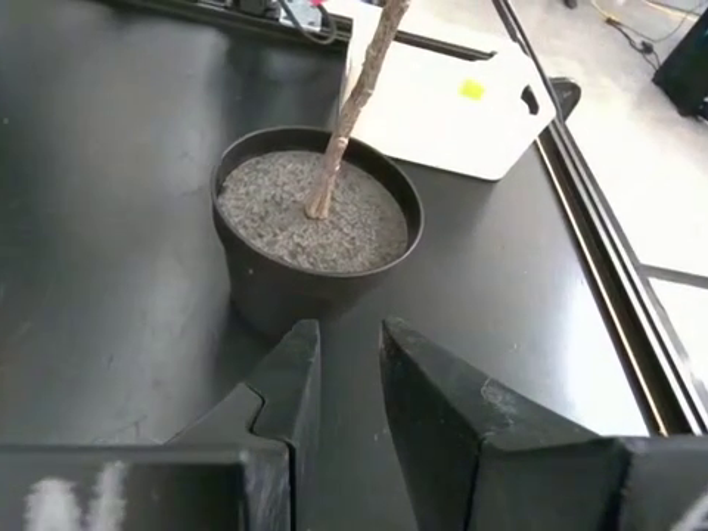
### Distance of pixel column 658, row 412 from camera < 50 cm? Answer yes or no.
yes

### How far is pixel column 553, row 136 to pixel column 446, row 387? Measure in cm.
58.0 cm

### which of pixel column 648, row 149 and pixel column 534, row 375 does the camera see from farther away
pixel column 648, row 149

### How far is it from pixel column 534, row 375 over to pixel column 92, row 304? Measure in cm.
30.3 cm

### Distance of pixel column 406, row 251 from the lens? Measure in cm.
27.1 cm

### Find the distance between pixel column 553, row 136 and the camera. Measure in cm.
58.3 cm

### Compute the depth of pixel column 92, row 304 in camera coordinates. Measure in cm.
28.8 cm

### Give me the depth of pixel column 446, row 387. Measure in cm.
7.4 cm

